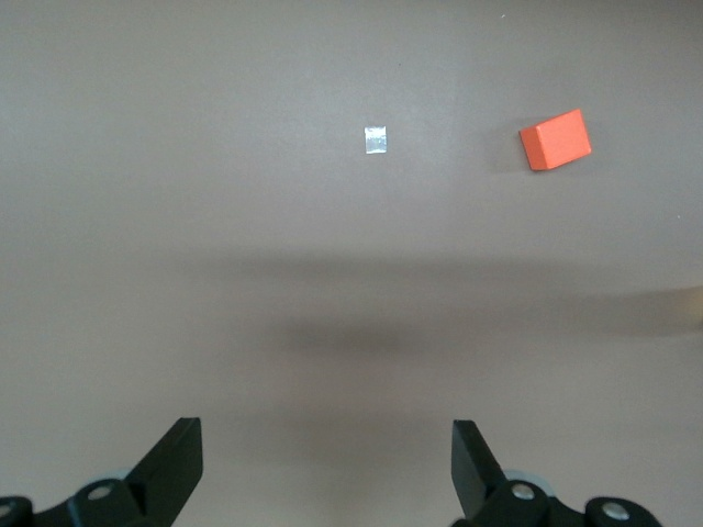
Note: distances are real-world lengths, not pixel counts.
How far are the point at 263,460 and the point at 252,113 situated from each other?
456mm

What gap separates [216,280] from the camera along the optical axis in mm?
536

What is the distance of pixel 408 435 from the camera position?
0.576 metres

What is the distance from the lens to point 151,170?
511 millimetres

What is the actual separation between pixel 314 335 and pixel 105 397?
298 millimetres

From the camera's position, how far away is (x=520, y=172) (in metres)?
0.507

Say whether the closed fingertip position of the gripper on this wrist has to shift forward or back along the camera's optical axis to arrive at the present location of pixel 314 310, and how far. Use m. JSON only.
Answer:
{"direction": "forward", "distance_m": 0.378}

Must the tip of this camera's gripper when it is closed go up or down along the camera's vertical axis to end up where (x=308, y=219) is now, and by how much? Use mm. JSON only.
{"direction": "up", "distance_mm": 122}

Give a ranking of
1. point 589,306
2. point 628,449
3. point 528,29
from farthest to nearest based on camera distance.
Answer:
1. point 628,449
2. point 589,306
3. point 528,29

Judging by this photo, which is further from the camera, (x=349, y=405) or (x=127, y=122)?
(x=349, y=405)

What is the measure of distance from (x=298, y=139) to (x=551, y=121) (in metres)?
0.281

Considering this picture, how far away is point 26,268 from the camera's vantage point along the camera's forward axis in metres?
0.536

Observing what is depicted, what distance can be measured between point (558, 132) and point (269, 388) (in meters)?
0.463

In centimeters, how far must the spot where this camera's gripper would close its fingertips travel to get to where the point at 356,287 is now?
37.4

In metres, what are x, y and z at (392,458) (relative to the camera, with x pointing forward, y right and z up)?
(0.583, 0.052, -0.261)

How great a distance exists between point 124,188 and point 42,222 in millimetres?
116

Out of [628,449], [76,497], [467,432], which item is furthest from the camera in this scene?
[628,449]

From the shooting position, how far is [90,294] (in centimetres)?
54.2

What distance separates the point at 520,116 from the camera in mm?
494

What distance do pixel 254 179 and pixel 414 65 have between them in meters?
0.229

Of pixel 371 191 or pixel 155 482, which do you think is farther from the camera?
pixel 371 191

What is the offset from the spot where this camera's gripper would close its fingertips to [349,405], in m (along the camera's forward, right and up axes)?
(0.404, 0.004, -0.121)

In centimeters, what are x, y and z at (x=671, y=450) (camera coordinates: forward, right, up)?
(57.6, 43.2, -24.9)

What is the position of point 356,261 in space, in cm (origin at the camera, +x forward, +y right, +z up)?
(53.0, 0.2, 0.8)

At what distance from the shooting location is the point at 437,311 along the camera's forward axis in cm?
54.1

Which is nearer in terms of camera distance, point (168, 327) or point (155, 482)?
point (155, 482)

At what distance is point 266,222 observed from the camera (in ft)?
1.711
